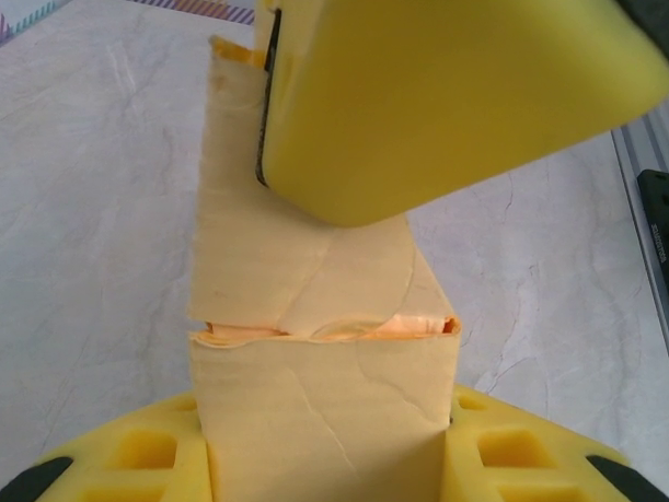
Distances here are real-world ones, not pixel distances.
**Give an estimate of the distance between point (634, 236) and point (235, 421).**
43.8 centimeters.

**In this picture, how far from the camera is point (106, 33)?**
52.9 centimeters.

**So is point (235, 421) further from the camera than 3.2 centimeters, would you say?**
Yes.

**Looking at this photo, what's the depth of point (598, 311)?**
33.8 centimeters.

